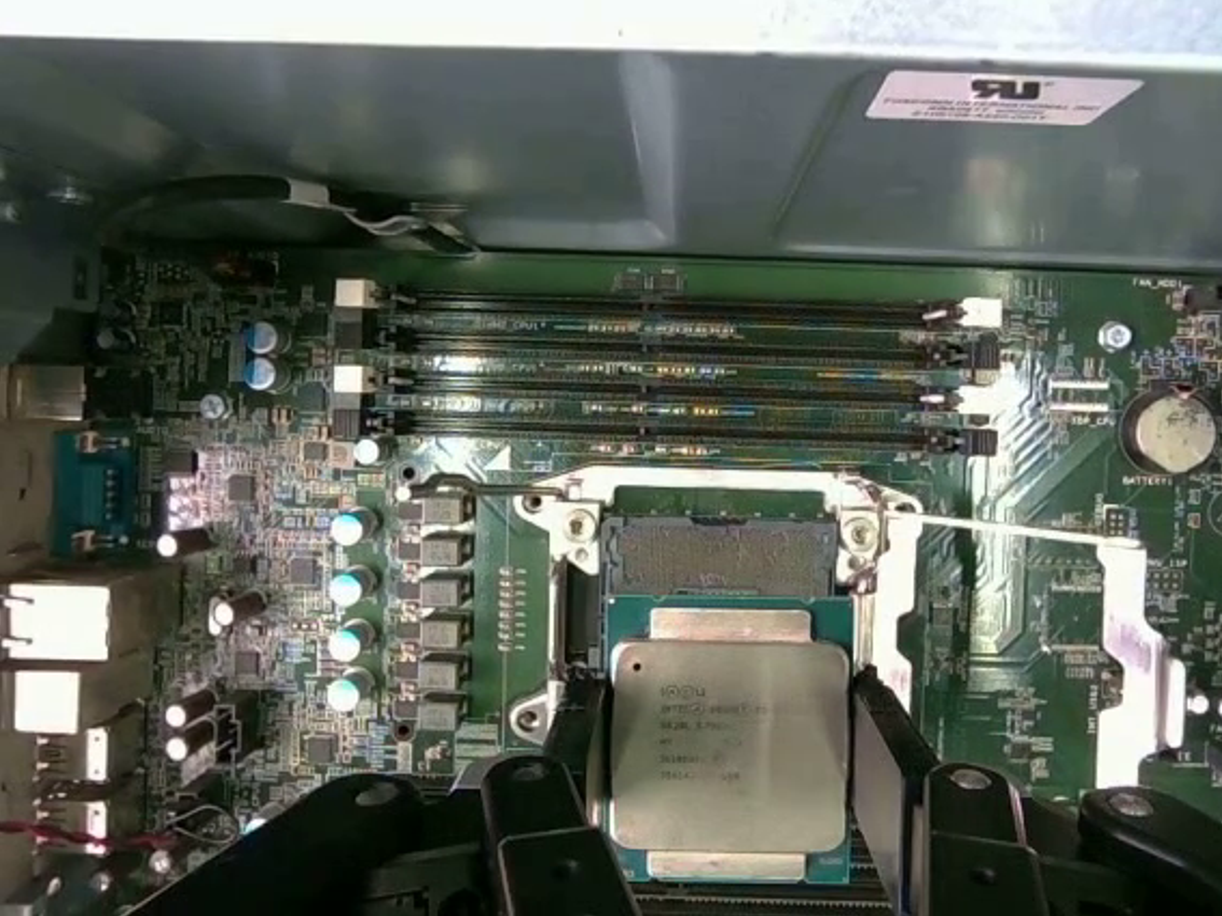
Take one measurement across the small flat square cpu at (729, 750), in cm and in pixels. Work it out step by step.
Physical size ≈ 3.8 cm
Opposite edges: (729, 643), (729, 852)
Size in pixels = 852 - 643 = 209 px
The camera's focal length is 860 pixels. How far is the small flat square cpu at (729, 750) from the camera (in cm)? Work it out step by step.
Depth = focal length × physical size / size in pixels = 860 × 3.8 / 209 = 15.6 cm
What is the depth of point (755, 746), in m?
0.151
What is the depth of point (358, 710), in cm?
22.2
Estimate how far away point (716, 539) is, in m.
0.217
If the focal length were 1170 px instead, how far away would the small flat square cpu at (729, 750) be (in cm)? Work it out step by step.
Depth = focal length × physical size / size in pixels = 1170 × 3.8 / 209 = 21.3 cm
